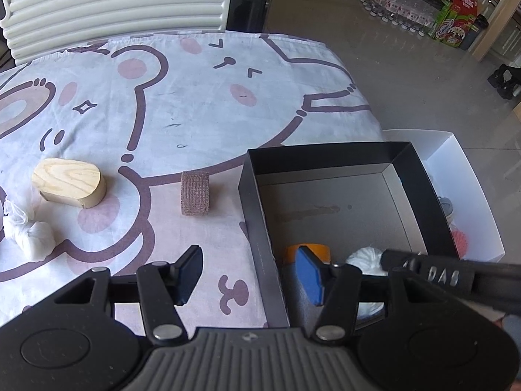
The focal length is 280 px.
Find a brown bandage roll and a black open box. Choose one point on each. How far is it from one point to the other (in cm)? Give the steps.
Brown bandage roll: at (195, 193), depth: about 23.5 cm
Black open box: at (412, 169), depth: about 26.8 cm
Offset in the image plane: about 23.0 cm
Depth offset = 26.8 - 23.5 = 3.3 cm
Distance = sqrt(offset in the image plane^2 + depth offset^2) = sqrt(23.0^2 + 3.3^2) = 23.2 cm
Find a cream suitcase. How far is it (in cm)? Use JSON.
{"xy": [124, 3], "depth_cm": 33.2}
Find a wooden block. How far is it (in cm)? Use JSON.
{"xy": [70, 182], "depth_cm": 23.7}
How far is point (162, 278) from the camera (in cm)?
9.2
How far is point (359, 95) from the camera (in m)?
0.397
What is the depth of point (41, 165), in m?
0.240
